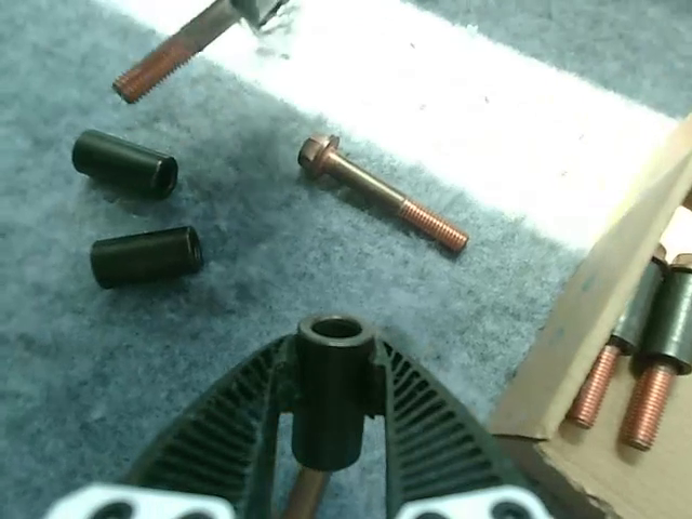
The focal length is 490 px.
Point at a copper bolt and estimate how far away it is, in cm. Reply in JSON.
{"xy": [318, 157], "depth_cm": 19.1}
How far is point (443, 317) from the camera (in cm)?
18.5
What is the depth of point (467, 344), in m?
0.183
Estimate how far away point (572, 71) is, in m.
0.231
